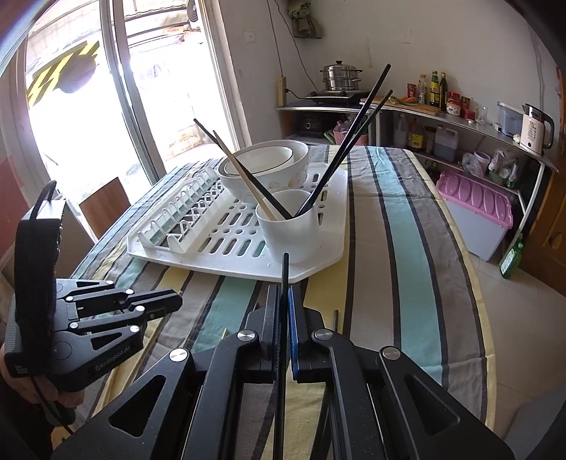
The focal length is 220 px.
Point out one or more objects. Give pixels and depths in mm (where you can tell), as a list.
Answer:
- white utensil cup [295,226]: 219 mm
- black chopstick [285,272]

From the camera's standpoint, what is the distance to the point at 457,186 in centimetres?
94.1

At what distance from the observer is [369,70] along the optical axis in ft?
3.734

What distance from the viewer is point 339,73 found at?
41.88 inches

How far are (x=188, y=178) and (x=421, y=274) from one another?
0.586m

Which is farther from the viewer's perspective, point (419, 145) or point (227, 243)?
point (419, 145)

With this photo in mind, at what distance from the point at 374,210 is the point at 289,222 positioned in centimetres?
17.2

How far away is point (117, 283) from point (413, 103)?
1471 millimetres

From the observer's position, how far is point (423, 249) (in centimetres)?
24.0

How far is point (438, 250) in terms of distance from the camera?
0.233 m

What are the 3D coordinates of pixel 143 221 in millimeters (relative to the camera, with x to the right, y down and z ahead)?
(-289, -34, 389)

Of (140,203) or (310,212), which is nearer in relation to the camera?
(310,212)

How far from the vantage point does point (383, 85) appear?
1146mm

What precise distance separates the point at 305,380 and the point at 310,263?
0.580 ft

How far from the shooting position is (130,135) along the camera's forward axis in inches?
36.33

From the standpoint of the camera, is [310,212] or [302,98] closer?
[310,212]

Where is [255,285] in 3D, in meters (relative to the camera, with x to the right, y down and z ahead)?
(-0.030, 0.056, 0.249)

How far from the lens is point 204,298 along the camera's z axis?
246mm
